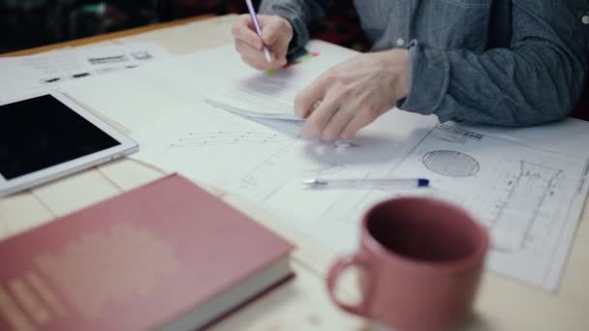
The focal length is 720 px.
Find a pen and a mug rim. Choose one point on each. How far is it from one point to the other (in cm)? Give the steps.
Pen: pixel (368, 182), depth ≈ 73.6 cm
Mug rim: pixel (429, 263), depth ≈ 53.2 cm
Offset across the image ≈ 6.0 cm
Depth offset = 73.6 - 53.2 = 20.4 cm
Straight-line distance = √(offset across the image² + depth offset²) = √(6.0² + 20.4²) = 21.3 cm
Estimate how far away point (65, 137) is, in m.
0.804
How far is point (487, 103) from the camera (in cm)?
83.9
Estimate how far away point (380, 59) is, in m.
0.821
